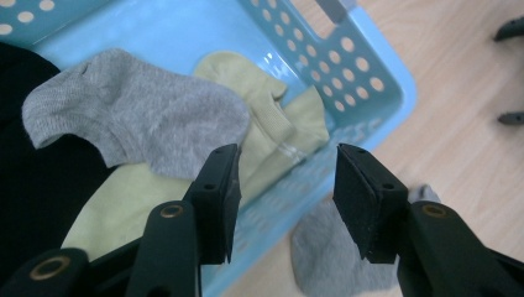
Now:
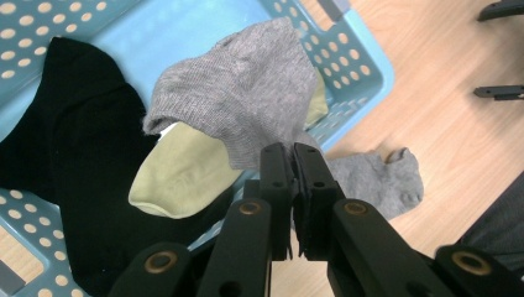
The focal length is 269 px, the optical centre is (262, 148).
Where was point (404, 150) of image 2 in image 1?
[425, 187]
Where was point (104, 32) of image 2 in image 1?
[53, 39]
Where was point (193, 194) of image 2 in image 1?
hidden
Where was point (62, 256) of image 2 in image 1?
out of view
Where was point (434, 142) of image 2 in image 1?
[457, 178]
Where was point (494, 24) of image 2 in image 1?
[512, 44]
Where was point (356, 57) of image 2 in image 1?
[365, 68]
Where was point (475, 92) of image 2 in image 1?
[500, 118]
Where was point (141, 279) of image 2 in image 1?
on the gripper
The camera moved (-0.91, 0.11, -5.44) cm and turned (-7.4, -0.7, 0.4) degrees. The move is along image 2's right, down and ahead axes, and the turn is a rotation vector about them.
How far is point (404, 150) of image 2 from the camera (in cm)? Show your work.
In image 1: (425, 187)
Lens distortion: small
Corrected for the turn = (425, 187) rotated by (7.4, 0.7, -0.4) degrees = (428, 151)
Parallax in x = 428 - 404 = 24 px
Pixels from centre = 428 - 262 = 166 px
Depth = (focal length × move right - pixels from centre × move ahead) / parallax = (269 × (-0.91) - 166 × (-5.44)) / 24 = (-244.79 - (-903.04)) / 24 = 658.25 / 24 = 27.4 cm
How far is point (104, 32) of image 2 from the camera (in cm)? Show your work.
In image 1: (53, 39)
Lens distortion: small
Corrected for the turn = (53, 39) rotated by (7.4, 0.7, -0.4) degrees = (44, -1)
Parallax in x = 44 - 104 = -60 px
Pixels from centre = 44 - 262 = -218 px
Depth = (focal length × move right - pixels from centre × move ahead) / parallax = (269 × (-0.91) - (-218) × (-5.44)) / (-60) = (-244.79 - 1185.92) / (-60) = -1430.71 / (-60) = 23.8 cm
